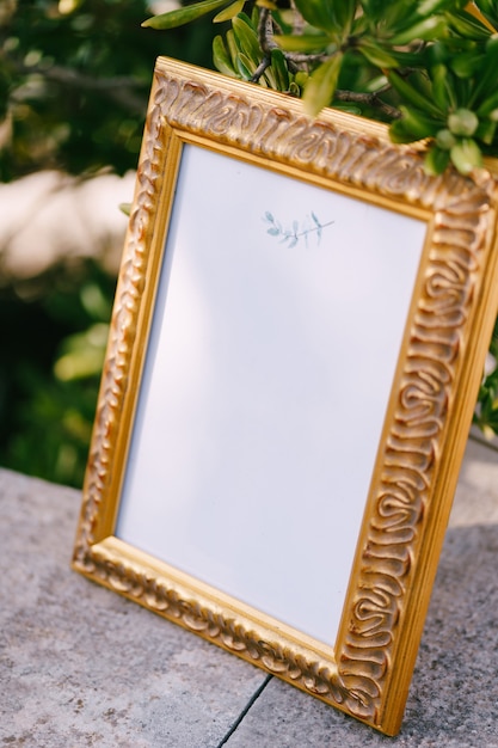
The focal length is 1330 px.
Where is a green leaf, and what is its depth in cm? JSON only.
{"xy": [323, 85], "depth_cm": 64.1}
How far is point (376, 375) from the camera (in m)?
0.68
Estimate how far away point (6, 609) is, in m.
0.79
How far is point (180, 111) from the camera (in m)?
0.73
